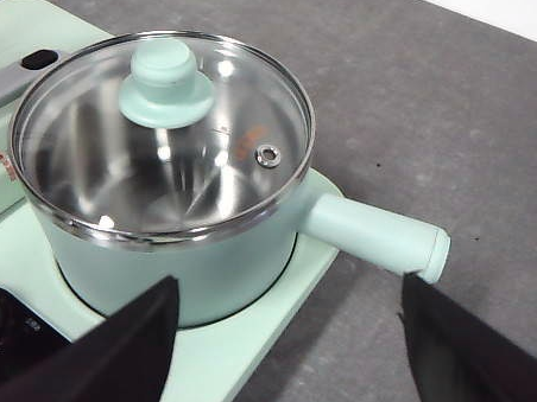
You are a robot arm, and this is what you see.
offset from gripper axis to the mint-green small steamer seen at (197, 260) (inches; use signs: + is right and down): -1.7, 2.4
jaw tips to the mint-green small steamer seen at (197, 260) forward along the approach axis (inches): 4.5
